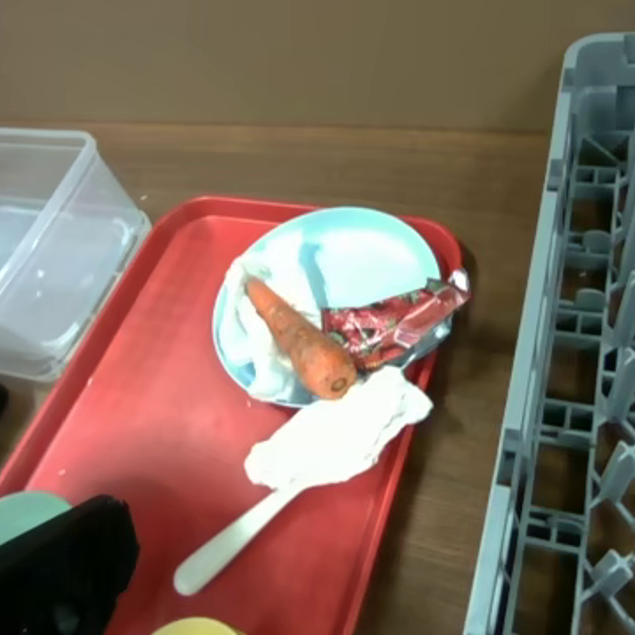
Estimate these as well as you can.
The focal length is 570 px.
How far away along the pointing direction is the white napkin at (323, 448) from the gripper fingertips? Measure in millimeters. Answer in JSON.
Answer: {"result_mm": 233}
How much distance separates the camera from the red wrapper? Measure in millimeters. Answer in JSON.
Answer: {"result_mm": 397}
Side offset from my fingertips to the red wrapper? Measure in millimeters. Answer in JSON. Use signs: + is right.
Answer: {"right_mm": -5}
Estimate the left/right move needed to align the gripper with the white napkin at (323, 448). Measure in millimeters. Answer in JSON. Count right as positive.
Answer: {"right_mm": -50}
